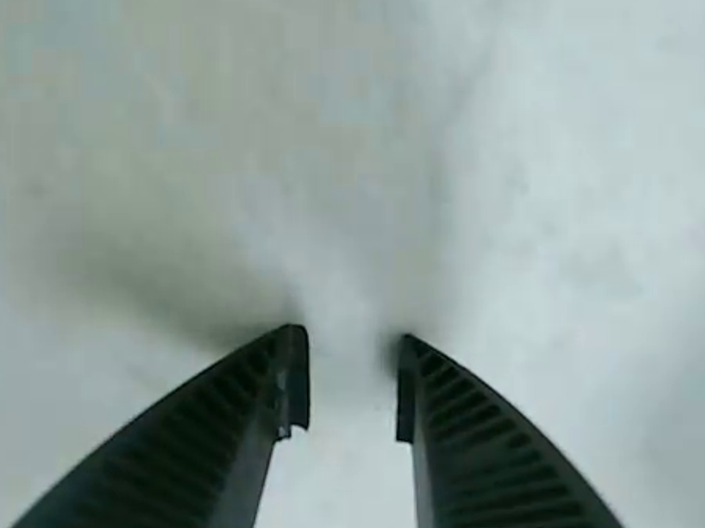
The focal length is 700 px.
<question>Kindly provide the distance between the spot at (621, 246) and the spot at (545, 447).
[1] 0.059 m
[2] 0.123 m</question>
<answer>1</answer>
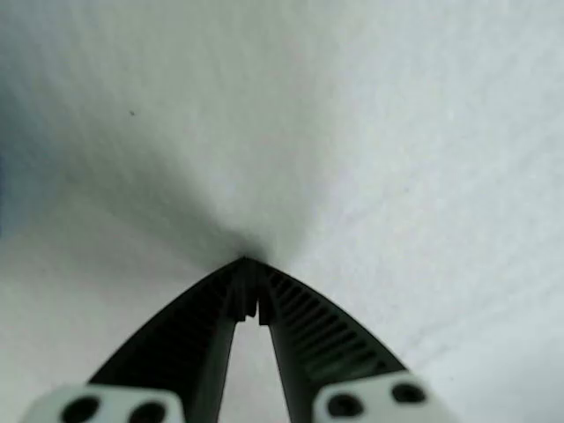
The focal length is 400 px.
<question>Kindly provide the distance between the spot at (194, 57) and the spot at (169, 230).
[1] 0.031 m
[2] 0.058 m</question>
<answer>2</answer>
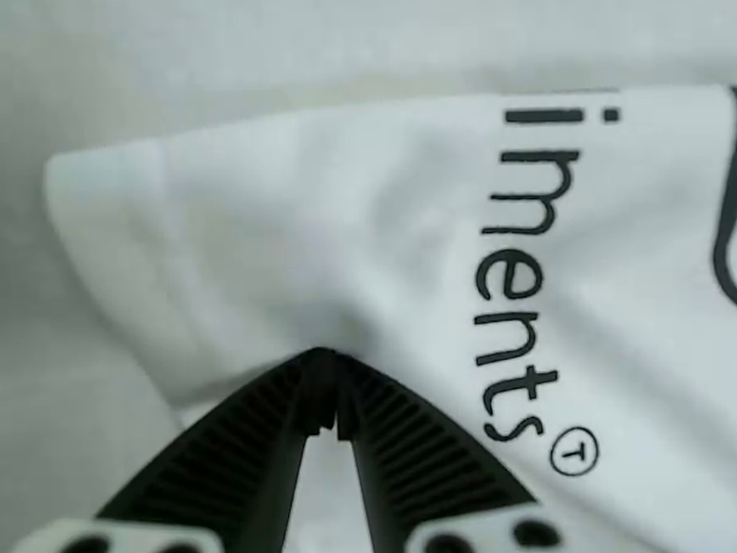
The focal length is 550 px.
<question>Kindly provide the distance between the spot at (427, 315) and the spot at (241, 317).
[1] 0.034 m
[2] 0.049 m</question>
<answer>2</answer>
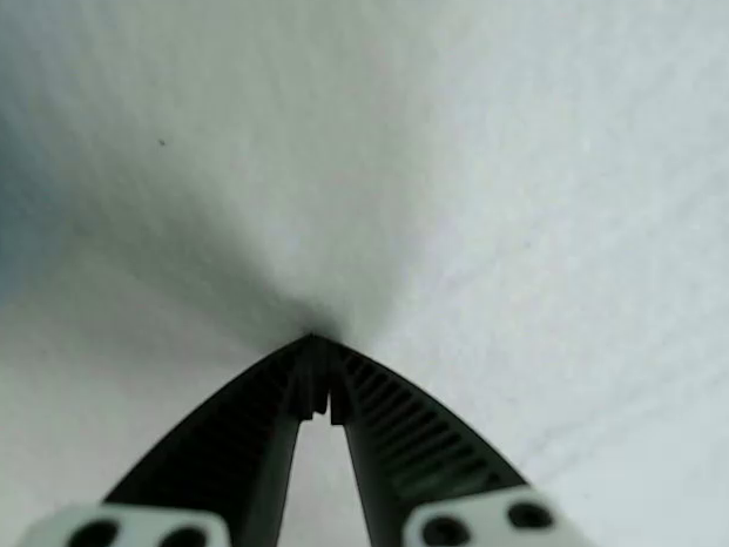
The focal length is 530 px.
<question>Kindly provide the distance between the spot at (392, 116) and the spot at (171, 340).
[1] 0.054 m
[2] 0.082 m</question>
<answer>2</answer>
